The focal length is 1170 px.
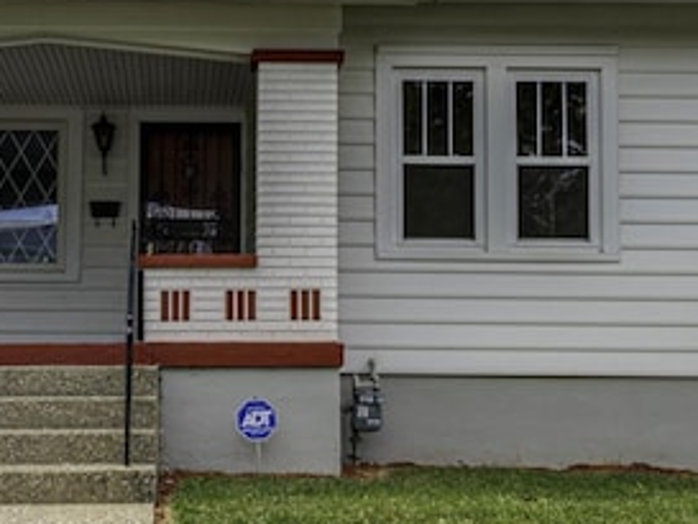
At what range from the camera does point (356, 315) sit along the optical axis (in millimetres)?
8666

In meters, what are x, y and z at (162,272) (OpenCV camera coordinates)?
(-1.29, 0.07, 7.99)

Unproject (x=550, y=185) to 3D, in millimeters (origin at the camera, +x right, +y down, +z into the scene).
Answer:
(1504, -583, 9012)

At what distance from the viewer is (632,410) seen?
8.92 meters

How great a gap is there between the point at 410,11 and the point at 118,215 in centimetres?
320

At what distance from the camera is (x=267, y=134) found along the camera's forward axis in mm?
8119

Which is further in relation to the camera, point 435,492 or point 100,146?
point 100,146

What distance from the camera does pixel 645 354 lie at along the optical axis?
8933mm

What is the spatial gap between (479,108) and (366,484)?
3.09 meters

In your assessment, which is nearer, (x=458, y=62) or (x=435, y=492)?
(x=435, y=492)

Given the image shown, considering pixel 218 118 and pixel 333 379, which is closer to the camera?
pixel 333 379

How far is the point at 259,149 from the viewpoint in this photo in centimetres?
813

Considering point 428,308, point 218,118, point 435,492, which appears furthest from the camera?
point 218,118

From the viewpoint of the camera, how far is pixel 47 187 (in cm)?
1016

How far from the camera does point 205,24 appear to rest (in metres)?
8.18

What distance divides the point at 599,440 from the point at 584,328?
0.82 m

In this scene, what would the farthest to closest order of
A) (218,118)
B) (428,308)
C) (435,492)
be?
(218,118), (428,308), (435,492)

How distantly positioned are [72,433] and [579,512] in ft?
9.28

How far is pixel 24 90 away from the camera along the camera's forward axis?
31.8 feet

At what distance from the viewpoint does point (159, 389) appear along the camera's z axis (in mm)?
7734

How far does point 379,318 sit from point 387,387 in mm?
504

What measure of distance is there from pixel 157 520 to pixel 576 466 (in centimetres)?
383

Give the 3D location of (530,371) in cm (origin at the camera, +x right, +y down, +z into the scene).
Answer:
(131, 80, 878)
